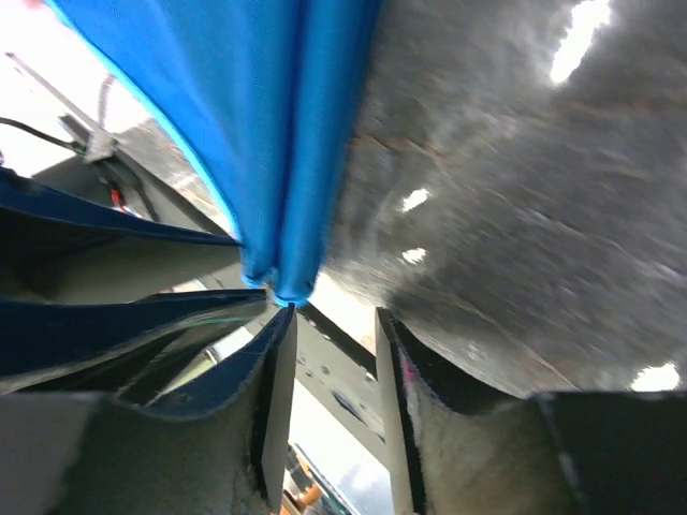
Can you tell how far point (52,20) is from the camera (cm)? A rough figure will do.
Looks like 28 cm.
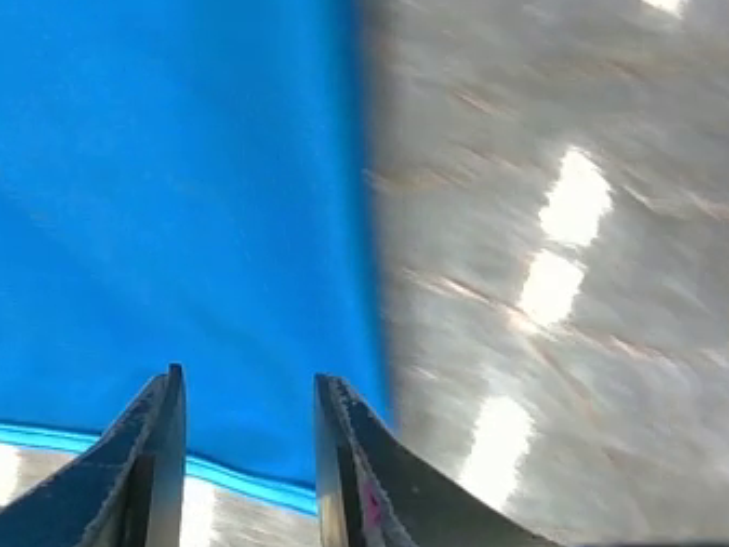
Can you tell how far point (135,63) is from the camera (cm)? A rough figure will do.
Looks like 20 cm.
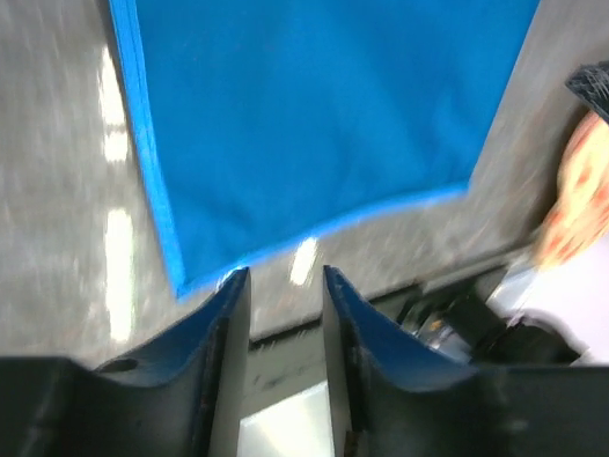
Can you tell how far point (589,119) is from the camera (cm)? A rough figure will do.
Looks like 42 cm.
